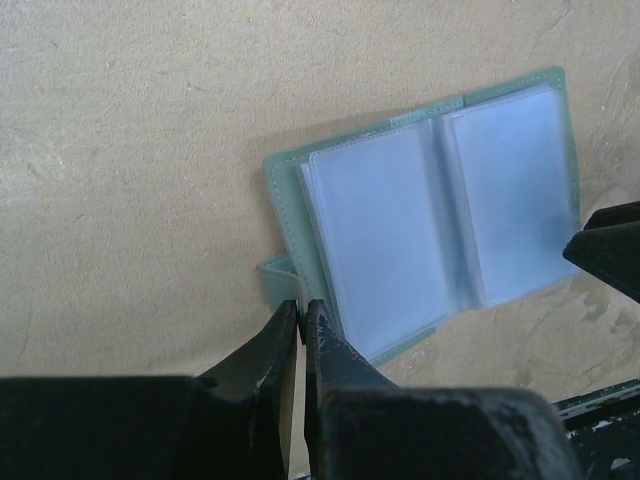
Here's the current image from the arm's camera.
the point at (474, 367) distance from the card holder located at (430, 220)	0.095 meters
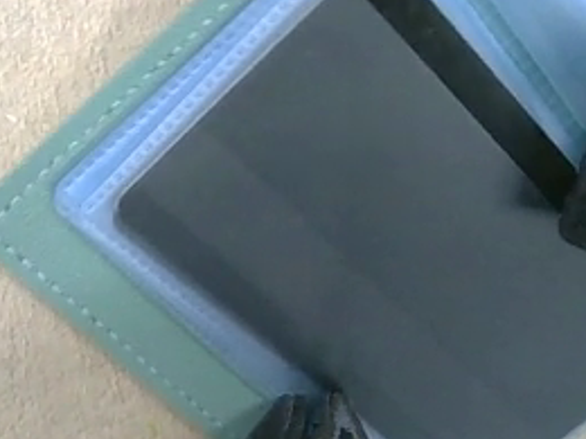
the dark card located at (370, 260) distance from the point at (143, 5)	0.052 meters
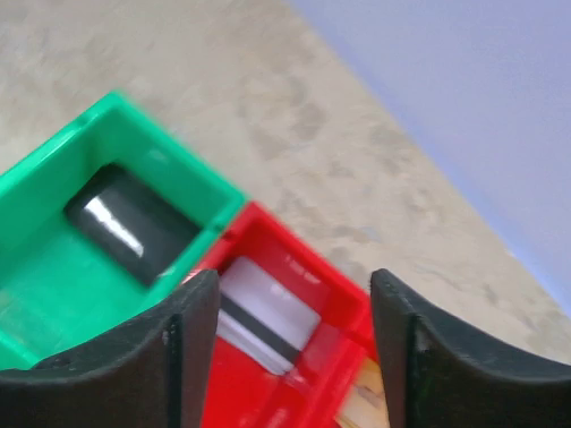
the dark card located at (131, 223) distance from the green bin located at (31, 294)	0.085 meters
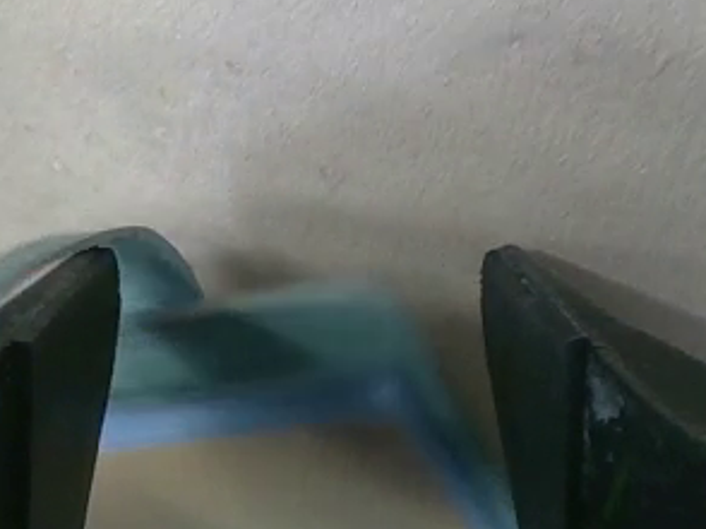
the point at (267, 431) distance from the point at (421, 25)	0.072 meters
